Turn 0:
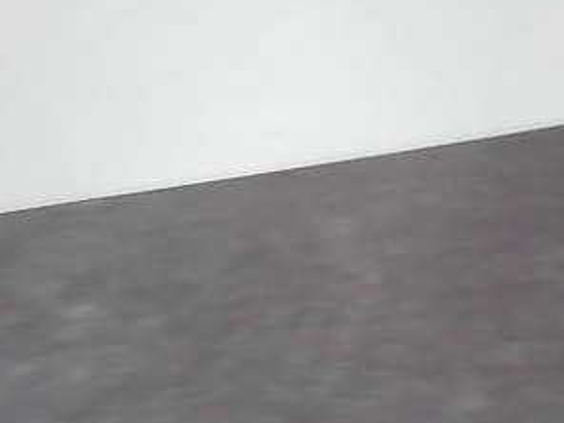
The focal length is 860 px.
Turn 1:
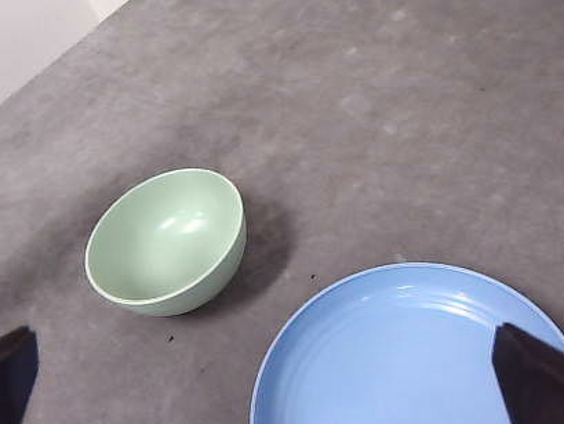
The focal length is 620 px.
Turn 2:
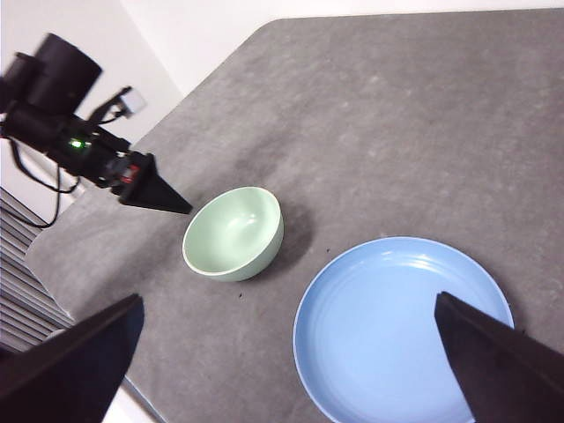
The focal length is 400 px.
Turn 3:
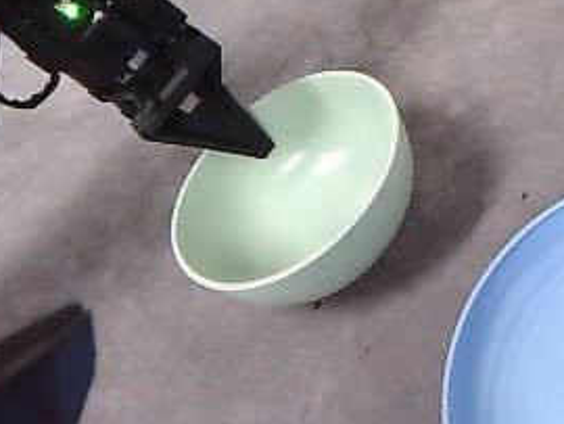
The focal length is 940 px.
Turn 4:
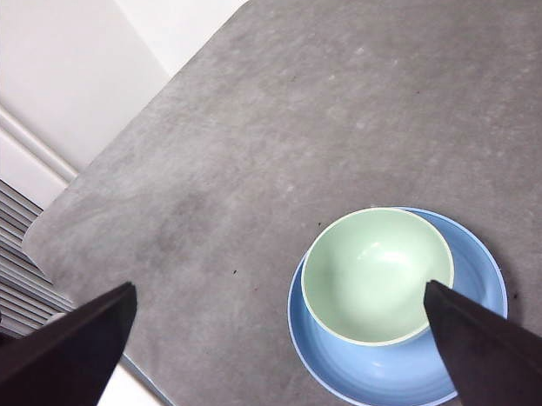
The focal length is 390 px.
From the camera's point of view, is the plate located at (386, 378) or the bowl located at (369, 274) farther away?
the bowl
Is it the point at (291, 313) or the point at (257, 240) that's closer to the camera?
the point at (291, 313)
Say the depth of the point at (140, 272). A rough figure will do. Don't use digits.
twenty-two inches
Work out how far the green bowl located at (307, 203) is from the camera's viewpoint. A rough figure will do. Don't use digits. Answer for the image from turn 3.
twenty-one inches
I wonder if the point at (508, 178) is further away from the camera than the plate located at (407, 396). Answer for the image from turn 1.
yes
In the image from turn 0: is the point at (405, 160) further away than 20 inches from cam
yes
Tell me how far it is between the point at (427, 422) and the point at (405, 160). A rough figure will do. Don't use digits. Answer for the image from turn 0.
fourteen inches
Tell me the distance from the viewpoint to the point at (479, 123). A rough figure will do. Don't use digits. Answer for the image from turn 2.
twenty-one inches
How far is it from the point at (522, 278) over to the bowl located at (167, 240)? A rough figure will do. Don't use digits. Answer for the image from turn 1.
twelve inches
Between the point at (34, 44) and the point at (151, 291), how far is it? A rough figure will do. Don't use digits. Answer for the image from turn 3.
seven inches
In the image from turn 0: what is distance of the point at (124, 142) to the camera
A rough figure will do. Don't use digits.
thirty-five inches
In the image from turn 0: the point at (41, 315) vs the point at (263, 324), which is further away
the point at (41, 315)
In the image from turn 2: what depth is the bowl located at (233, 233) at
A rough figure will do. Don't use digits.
twenty-two inches
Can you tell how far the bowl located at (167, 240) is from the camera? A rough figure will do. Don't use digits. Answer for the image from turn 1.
twenty-two inches
